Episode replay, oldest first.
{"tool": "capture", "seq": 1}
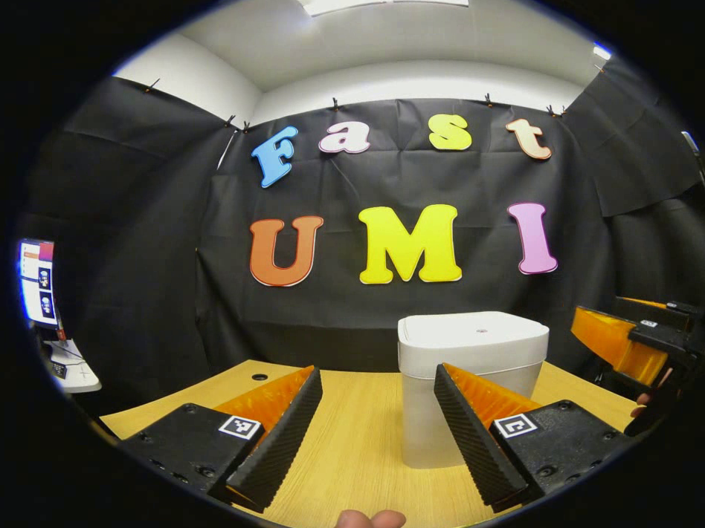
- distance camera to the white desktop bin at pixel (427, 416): 22.8 centimetres
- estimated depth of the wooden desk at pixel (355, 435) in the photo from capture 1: 36.7 centimetres
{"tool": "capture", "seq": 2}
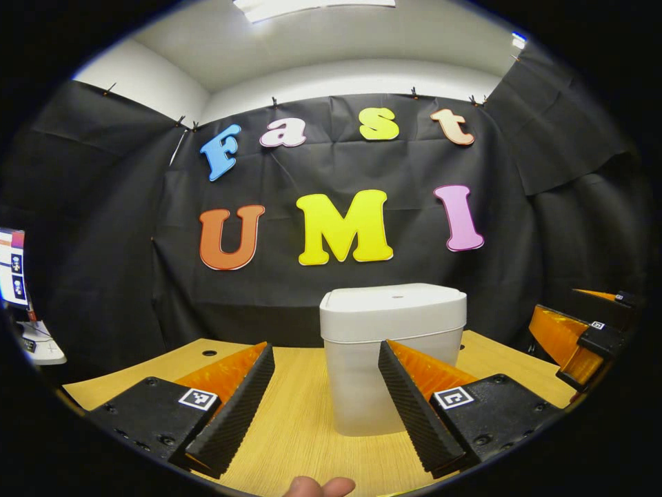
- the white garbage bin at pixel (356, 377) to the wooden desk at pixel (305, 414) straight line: 22.3 centimetres
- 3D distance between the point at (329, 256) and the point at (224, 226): 49.2 centimetres
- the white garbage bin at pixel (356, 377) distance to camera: 23.6 centimetres
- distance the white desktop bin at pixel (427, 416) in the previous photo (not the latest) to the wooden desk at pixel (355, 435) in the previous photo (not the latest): 24.8 centimetres
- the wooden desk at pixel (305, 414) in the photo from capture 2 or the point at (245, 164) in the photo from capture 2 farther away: the point at (245, 164) in the photo from capture 2
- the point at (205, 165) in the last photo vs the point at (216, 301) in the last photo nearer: the point at (216, 301) in the last photo
